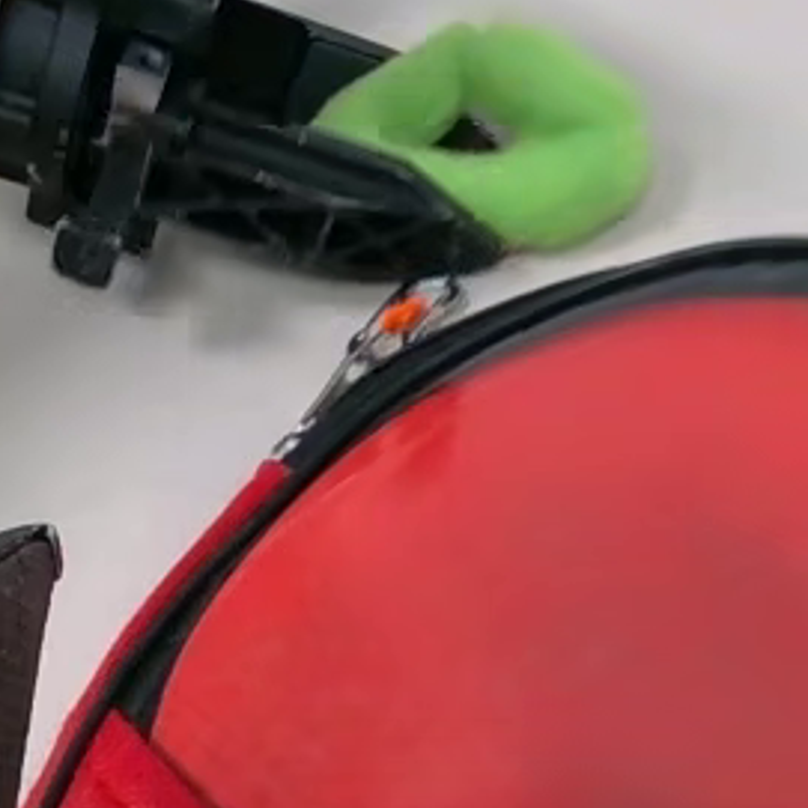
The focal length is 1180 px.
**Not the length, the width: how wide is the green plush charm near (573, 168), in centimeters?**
~6.3 cm

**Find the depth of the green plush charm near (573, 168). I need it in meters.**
~0.256 m

